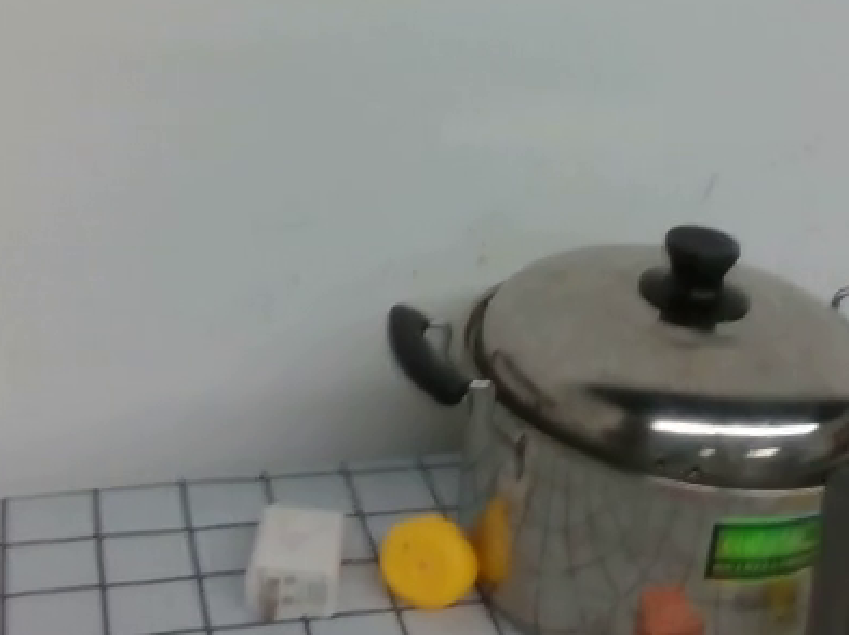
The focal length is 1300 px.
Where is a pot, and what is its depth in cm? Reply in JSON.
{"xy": [668, 400], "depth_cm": 57.9}
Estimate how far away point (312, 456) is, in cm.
77.6
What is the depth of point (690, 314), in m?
0.63
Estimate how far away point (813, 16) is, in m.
0.76
